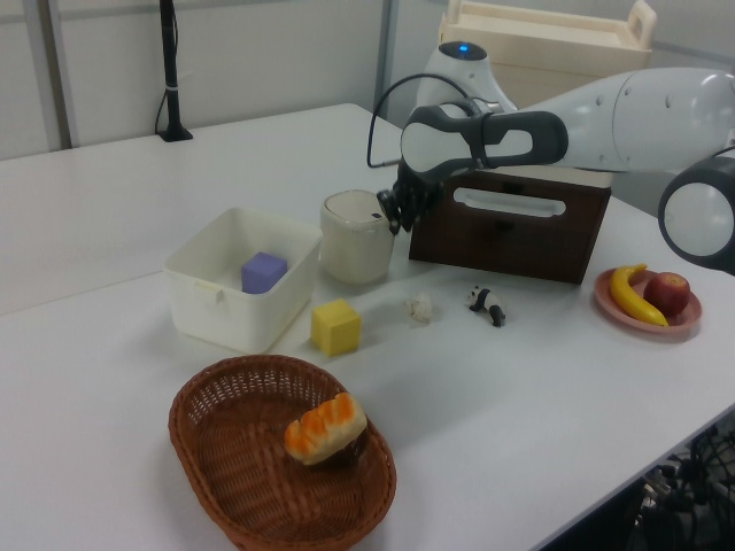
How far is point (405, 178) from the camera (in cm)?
111.1
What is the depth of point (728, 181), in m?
0.61
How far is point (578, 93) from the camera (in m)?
0.78
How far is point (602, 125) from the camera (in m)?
0.75
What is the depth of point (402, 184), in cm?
112.4
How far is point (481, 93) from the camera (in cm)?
95.1
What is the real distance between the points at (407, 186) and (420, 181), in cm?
3.4
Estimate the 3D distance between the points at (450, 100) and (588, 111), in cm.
26.4
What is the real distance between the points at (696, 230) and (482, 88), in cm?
41.1
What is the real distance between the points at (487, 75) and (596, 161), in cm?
25.0
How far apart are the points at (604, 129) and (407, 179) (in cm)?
41.0
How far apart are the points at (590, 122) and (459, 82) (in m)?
0.26
